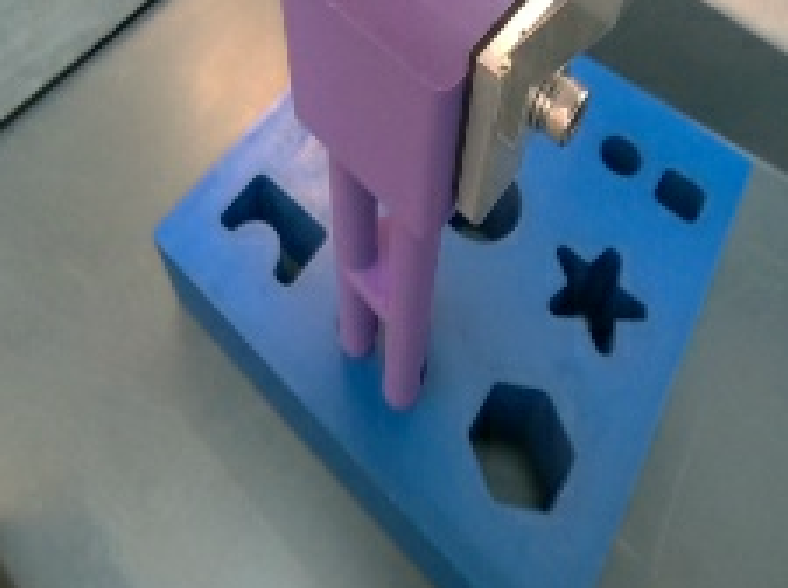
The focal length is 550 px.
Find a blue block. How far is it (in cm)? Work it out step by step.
Pixel: (509, 481)
Endpoints: (331, 462), (701, 130)
Size in pixels = sqrt((701 - 331)^2 + (462 - 130)^2) = 497 px
Physical size: about 24.4 cm
Depth = focal length * physical size / size in pixels = 550 * 24.4 / 497 = 27.0 cm
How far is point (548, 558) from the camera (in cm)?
20.7
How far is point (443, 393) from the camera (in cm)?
23.8
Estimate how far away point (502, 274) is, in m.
0.265
